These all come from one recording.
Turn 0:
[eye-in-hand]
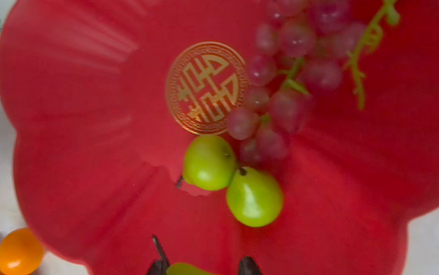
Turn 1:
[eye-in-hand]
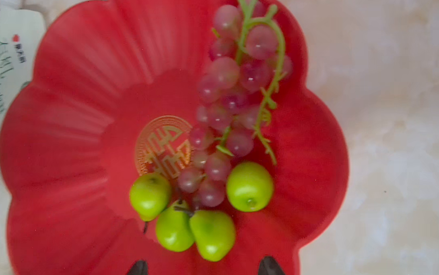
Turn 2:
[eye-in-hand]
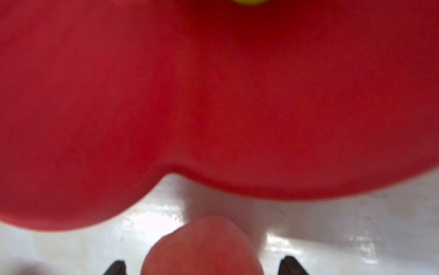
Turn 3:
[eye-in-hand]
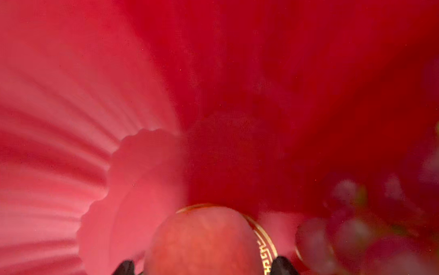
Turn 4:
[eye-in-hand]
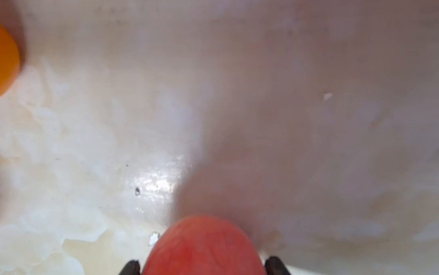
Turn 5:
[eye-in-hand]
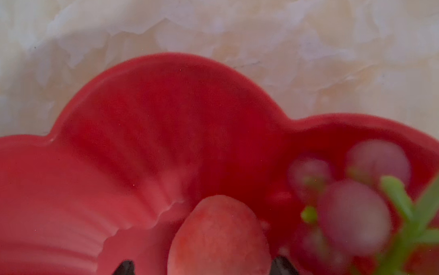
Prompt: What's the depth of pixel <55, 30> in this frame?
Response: 14.7 centimeters

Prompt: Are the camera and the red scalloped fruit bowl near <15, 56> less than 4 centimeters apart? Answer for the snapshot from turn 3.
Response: no

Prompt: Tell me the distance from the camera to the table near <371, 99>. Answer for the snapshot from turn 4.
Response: 8.2 centimeters

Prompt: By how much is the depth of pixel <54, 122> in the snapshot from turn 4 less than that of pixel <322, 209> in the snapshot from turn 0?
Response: 4.3 centimeters

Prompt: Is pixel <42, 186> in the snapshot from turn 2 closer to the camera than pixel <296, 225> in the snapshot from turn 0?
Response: yes

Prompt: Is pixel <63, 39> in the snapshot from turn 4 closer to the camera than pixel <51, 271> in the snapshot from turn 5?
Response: yes

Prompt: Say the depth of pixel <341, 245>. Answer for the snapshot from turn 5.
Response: 7.9 centimeters

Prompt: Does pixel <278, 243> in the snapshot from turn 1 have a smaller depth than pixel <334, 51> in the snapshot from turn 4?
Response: no

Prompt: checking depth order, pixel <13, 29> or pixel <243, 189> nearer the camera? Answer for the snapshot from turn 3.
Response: pixel <13, 29>

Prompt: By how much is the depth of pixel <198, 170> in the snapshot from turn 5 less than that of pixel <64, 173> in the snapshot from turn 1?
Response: 10.1 centimeters

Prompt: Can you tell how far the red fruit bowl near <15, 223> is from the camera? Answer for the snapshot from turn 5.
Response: 11.8 centimeters

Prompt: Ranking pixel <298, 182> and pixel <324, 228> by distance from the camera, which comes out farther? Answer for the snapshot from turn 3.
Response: pixel <298, 182>

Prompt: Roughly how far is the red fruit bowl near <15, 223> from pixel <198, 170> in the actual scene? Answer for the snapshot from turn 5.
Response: 8.4 centimeters

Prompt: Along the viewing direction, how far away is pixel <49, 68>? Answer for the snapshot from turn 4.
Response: 10.0 centimeters

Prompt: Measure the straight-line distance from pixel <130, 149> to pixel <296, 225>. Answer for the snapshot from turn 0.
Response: 12.1 centimeters

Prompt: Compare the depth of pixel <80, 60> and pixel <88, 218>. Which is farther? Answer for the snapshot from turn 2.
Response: pixel <80, 60>

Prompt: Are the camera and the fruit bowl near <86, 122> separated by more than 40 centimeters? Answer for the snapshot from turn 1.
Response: no

